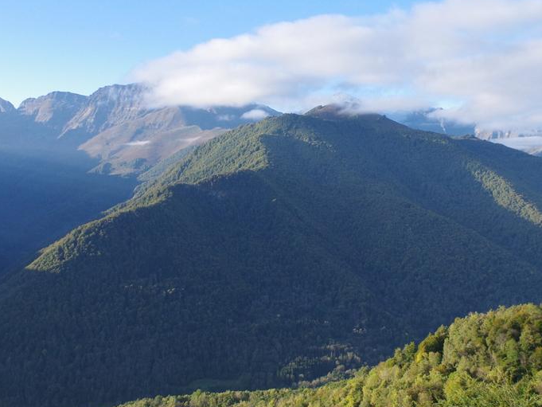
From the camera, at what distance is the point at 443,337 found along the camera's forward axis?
158 feet

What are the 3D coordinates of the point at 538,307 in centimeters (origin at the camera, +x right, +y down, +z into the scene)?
(2296, 897, 4607)

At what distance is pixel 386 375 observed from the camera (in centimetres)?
4294

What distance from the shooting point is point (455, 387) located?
23991 mm

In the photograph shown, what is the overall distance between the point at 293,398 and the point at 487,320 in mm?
24650

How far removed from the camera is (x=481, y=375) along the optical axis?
33370mm

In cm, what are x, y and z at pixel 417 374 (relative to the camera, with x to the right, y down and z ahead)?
(1073, 1264, 3871)

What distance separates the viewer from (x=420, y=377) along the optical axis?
1414 inches

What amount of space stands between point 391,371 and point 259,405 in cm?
2807

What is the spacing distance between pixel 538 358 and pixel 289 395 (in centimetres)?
4493

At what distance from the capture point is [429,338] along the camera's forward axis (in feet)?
158

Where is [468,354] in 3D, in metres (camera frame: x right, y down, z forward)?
(15.06, 11.57, 40.55)

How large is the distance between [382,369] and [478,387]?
3647 centimetres

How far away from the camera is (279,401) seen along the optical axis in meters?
65.5

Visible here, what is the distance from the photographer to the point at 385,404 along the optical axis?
103 ft

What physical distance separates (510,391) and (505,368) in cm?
2593

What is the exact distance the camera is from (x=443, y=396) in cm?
2822
